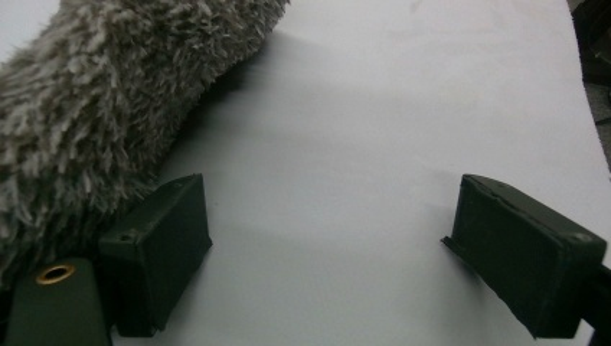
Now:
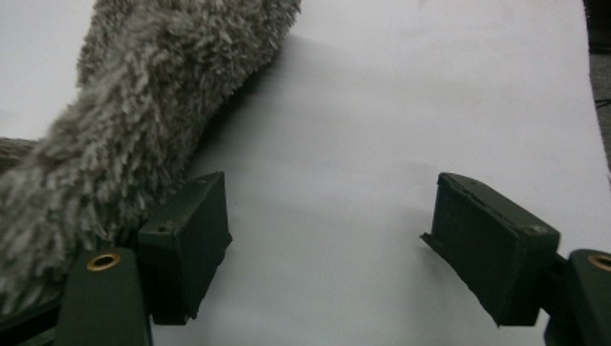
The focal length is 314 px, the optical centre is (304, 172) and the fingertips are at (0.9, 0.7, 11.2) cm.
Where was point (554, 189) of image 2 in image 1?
[557, 192]
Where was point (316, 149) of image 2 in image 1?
[306, 148]
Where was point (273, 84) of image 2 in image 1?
[258, 80]
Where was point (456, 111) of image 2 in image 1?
[453, 112]
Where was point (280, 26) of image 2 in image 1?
[268, 14]
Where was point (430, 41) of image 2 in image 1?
[423, 43]
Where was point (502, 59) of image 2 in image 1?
[496, 63]
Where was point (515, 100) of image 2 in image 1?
[511, 102]
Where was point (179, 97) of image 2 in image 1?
[146, 68]
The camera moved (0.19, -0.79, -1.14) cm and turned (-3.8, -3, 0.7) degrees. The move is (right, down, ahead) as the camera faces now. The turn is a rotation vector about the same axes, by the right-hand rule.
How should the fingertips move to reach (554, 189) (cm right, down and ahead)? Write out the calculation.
Same point in image 1: (557, 192)
Lens distortion: small
Corrected for the turn = (557, 192) rotated by (3.8, 3, -0.7) degrees = (585, 168)
Parallax in x = 585 − 554 = 31 px
Pixels from centre = 585 − 304 = 281 px
Depth = (focal length × move right − pixels from centre × move ahead) / parallax = (314 × 0.19 − 281 × (-1.14)) / 31 = (59.66 − (-320.34)) / 31 = 380 / 31 = 12.3 cm
Right of the camera = (x − centre x) × depth / focal length = (554 − 304) × 12.3 / 314 = 9.8 cm
Down from the camera = (y − centre y) × depth / focal length = (189 − 172) × 12.3 / 314 = 0.7 cm
From the fingertips = (right, down, depth) − fingertips = (9.8, 0.7, 12.3) − (0.9, 0.7, 11.2) = (8.9, 0.0, 1.1) cm
Between the fingers? no
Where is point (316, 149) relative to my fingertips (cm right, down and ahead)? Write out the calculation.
Same point in image 1: (306, 148)
Lens distortion: small
Corrected for the turn = (306, 148) rotated by (3.8, 3, -0.7) degrees = (322, 127)
Parallax in y = 127 − 149 = -22 px
Pixels from centre = 127 − 172 = -45 px
Depth = (focal length × move down − pixels from centre × move ahead) / parallax = (314 × (-0.79) − (-45) × (-1.14)) / (-22) = (-248.06 − 51.3) / (-22) = -299.36 / (-22) = 13.6 cm
Right of the camera = (x − centre x) × depth / focal length = (316 − 304) × 13.6 / 314 = 0.5 cm
Down from the camera = (y − centre y) × depth / focal length = (149 − 172) × 13.6 / 314 = -1.0 cm
From the fingertips = (right, down, depth) − fingertips = (0.5, -1.0, 13.6) − (0.9, 0.7, 11.2) = (-0.4, -1.7, 2.4) cm
Between the fingers? no
